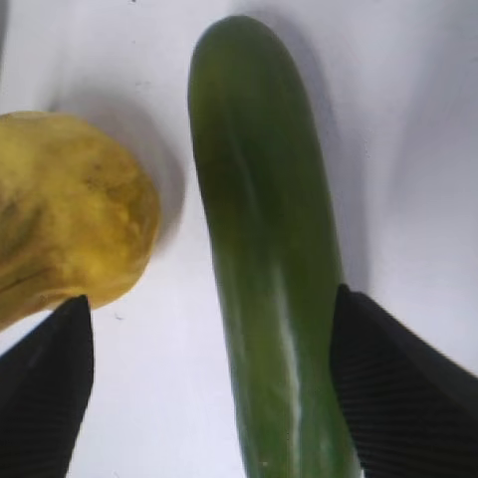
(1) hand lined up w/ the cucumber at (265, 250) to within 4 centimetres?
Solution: yes
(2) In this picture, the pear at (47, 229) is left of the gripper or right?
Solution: left
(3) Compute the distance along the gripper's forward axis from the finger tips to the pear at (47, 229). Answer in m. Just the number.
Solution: 0.03
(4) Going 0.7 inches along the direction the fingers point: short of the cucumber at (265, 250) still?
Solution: yes
